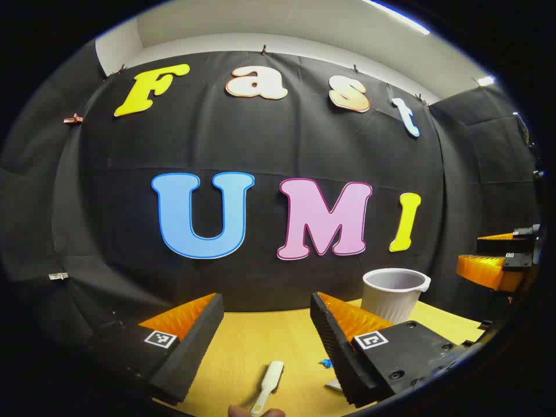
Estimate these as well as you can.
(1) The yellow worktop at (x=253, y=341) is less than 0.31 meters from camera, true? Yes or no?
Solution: No
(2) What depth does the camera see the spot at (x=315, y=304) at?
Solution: Approx. 0.126 meters
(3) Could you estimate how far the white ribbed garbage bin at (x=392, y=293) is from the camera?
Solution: Approx. 0.381 meters
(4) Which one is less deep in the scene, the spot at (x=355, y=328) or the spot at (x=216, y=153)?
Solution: The spot at (x=355, y=328)
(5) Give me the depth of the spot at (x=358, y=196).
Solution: Approx. 0.635 meters
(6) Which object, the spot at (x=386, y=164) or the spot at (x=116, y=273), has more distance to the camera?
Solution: The spot at (x=386, y=164)
